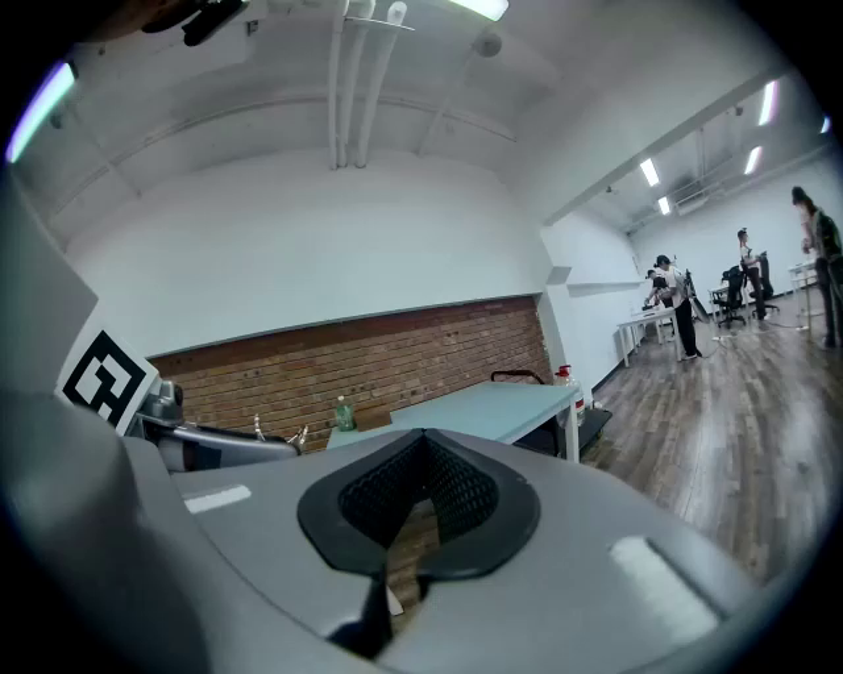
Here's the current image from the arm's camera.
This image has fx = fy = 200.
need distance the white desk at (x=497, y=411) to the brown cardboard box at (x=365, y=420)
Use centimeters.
approx 66.9 cm

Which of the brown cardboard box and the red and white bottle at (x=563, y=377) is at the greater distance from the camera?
The red and white bottle is the more distant one.

